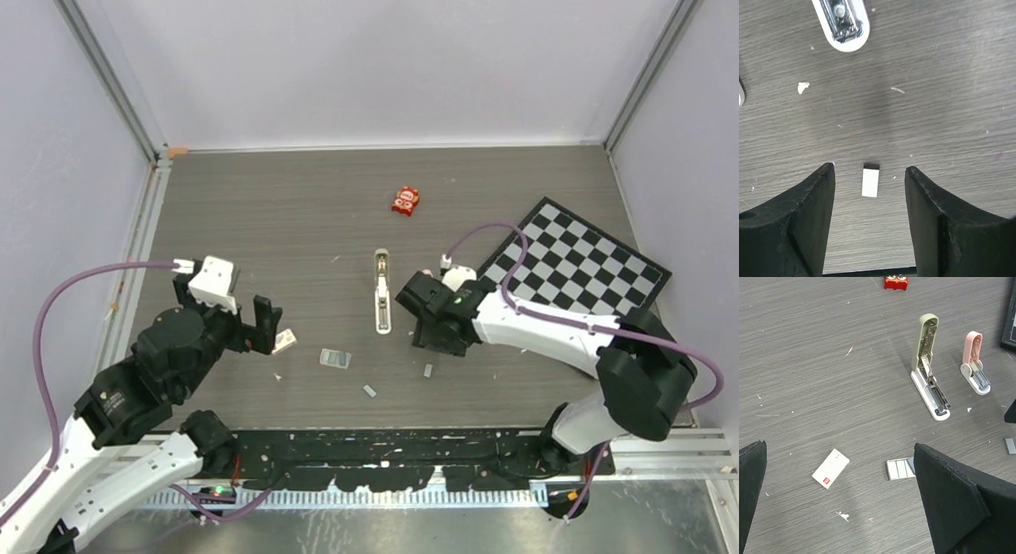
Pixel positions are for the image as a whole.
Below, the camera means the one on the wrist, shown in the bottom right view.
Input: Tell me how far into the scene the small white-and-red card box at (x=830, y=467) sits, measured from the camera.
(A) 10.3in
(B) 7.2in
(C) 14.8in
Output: (C) 14.8in
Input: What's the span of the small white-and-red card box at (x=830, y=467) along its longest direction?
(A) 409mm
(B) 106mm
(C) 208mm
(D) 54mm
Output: (D) 54mm
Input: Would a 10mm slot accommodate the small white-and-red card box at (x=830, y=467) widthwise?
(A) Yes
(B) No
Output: (B) No
